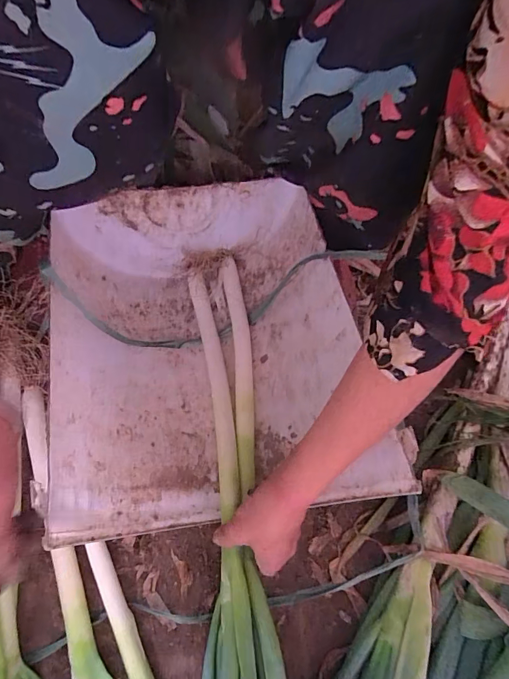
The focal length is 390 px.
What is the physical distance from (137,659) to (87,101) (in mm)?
484

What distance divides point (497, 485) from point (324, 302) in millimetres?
272

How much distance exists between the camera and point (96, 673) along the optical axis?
1.061 feet

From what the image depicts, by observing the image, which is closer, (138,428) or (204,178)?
(138,428)

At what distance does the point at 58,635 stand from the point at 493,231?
0.523 m

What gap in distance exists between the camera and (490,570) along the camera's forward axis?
37.0 centimetres

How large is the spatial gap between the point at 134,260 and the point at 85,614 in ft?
1.386

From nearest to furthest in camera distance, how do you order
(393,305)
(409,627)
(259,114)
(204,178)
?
(393,305), (409,627), (204,178), (259,114)

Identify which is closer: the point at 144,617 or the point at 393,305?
the point at 393,305

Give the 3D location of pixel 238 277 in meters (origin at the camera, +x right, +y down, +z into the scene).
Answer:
(-0.027, -0.070, 0.525)

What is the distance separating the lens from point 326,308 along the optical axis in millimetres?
429

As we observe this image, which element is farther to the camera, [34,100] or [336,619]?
[336,619]

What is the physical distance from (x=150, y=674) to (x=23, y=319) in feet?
1.411

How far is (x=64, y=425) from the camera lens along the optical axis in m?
0.330

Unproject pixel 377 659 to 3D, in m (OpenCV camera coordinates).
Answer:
(0.126, 0.333, 0.359)

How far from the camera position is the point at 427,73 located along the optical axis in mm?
238

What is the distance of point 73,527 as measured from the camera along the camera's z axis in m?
0.300

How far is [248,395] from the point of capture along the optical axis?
46.3cm

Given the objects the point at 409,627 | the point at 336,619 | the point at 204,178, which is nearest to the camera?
the point at 409,627

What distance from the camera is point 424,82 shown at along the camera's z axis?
242 millimetres

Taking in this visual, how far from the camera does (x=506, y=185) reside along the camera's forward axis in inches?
7.93

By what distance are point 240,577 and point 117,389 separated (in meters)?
0.247

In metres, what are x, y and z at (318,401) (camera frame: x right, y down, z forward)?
(0.065, 0.075, 0.429)
